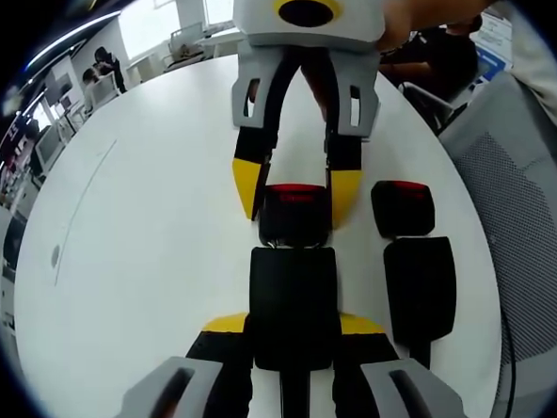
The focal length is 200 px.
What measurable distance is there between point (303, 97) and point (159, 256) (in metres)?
0.29

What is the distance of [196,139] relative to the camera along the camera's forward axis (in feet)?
0.77

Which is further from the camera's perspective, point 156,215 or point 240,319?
point 156,215

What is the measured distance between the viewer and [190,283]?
0.458 ft

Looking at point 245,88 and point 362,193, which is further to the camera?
point 362,193

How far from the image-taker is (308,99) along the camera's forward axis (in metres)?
0.27

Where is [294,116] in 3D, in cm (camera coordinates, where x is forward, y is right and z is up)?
(24.7, 2.1, 12.4)

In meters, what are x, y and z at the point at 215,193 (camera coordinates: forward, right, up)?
(0.185, -0.060, 0.015)

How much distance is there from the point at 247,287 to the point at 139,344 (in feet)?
0.38

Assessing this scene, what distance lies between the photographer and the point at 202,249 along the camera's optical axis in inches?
6.09

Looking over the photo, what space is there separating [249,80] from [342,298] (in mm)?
165

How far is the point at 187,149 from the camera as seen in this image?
0.743ft

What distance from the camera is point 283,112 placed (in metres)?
0.25

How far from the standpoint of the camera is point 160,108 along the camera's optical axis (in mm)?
314

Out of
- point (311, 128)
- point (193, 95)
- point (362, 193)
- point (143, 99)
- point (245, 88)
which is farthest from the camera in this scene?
point (143, 99)

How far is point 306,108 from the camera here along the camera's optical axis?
25.7 cm

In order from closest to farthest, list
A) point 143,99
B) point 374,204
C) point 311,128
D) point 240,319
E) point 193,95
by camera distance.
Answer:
point 240,319
point 374,204
point 311,128
point 193,95
point 143,99

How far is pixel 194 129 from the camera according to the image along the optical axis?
24.9cm

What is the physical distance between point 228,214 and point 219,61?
1.778 feet

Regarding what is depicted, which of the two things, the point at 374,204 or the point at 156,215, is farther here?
the point at 156,215

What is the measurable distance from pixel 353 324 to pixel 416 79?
2.856ft

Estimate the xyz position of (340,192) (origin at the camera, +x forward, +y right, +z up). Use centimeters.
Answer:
(13.3, 4.2, 1.2)

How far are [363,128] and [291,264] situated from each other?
0.319ft
